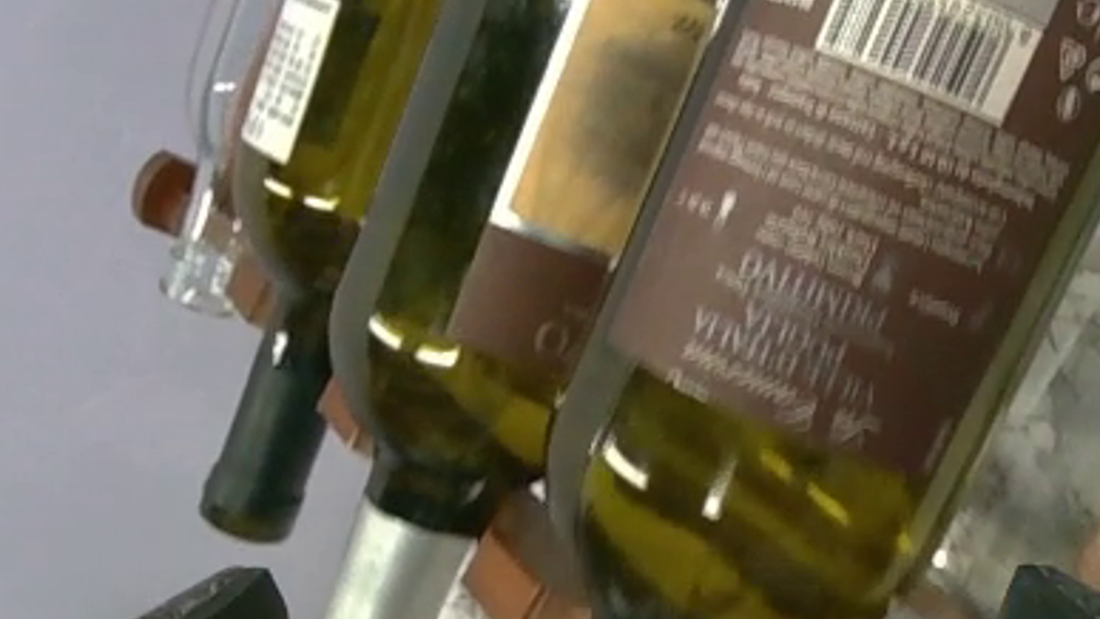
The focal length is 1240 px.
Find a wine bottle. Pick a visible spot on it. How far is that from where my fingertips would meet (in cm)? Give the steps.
Where the fingertips would meet: at (645, 590), depth ≈ 14.9 cm
Wine bottle: at (945, 44), depth ≈ 17.0 cm
Forward = object depth − fingertip depth = 17.0 − 14.9 = 2.1 cm
Right of the fingertips ≈ 4.1 cm
Down from the fingertips ≈ -7.3 cm
Distance = √(forward² + right² + down²) = √(2.1² + 4.1² + (-7.3)²) = 8.6 cm
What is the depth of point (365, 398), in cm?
28.4
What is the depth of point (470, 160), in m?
0.26
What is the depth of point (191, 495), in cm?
68.2
